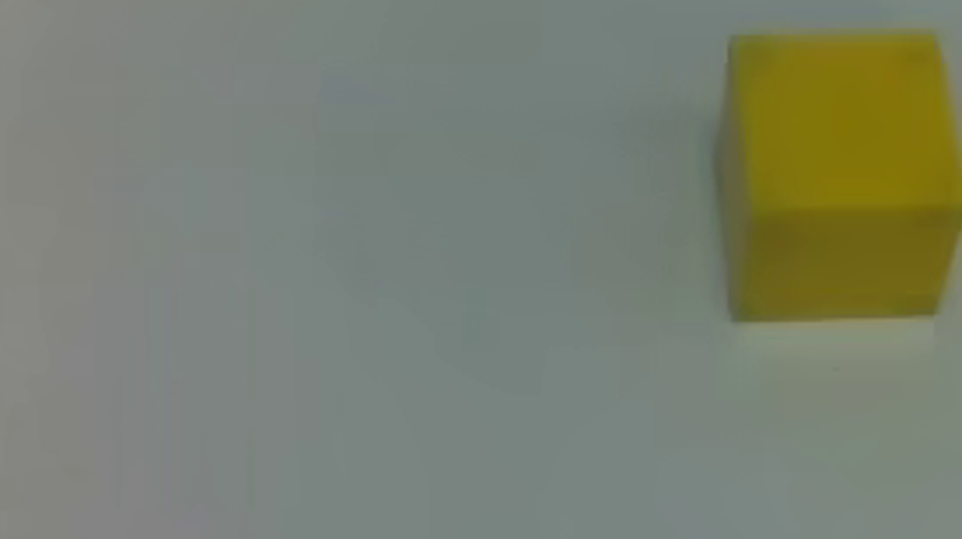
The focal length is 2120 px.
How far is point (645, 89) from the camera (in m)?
0.430
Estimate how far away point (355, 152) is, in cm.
41.5
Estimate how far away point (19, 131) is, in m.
0.411
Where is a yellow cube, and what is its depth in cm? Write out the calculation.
Location: (841, 141)
Edge pixels: (839, 37), (847, 317)
Size in pixels = √((847 − 839)² + (317 − 37)²) = 280 px
Actual size ≈ 5.2 cm
Distance = focal length × actual size ÷ size in pixels = 2120 × 5.2 ÷ 280 = 39.4 cm
